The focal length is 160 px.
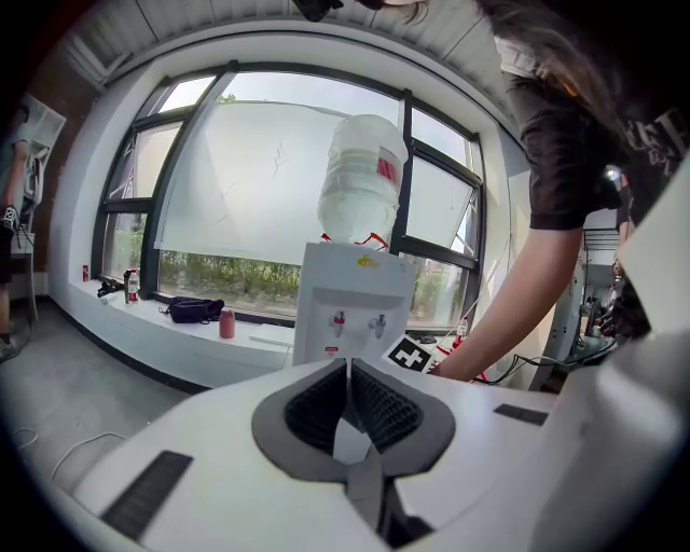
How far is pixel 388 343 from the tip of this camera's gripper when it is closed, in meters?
0.37

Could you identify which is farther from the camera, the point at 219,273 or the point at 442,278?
the point at 442,278

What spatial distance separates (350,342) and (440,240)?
1.18 meters

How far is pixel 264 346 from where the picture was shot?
675 mm

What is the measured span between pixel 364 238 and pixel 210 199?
1.12 metres

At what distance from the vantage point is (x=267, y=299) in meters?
1.01

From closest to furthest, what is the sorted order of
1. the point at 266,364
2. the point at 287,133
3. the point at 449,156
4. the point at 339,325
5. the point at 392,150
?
the point at 339,325 → the point at 392,150 → the point at 266,364 → the point at 287,133 → the point at 449,156

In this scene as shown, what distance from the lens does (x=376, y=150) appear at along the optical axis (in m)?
0.41

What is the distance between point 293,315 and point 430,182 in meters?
1.44

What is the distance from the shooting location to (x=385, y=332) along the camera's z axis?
1.428 feet

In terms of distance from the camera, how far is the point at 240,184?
0.88 m

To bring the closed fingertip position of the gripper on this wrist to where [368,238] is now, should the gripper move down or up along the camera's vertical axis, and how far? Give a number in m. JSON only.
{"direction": "up", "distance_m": 0.167}

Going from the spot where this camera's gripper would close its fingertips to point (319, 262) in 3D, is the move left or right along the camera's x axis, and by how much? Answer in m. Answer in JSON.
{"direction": "left", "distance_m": 0.071}

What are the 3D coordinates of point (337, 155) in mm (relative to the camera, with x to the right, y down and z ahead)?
(-31, -375, 427)

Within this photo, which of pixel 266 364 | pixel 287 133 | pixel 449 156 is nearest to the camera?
pixel 266 364

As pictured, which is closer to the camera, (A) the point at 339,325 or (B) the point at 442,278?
(A) the point at 339,325

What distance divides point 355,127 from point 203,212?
108.6 cm

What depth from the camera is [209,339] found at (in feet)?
1.96

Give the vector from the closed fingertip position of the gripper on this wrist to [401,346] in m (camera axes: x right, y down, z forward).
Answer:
(0.076, 0.053, 0.131)

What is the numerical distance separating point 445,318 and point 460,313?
17.4 centimetres

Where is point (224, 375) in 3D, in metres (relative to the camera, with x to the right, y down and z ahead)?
(-0.592, 0.465, 0.608)

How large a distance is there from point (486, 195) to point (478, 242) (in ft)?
1.61

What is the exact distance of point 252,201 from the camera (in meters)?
0.91

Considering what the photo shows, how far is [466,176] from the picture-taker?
1.17 m

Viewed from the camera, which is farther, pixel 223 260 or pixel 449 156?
pixel 449 156

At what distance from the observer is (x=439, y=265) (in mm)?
1291

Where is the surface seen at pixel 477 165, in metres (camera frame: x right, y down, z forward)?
(1.342, -1.189, 1.235)
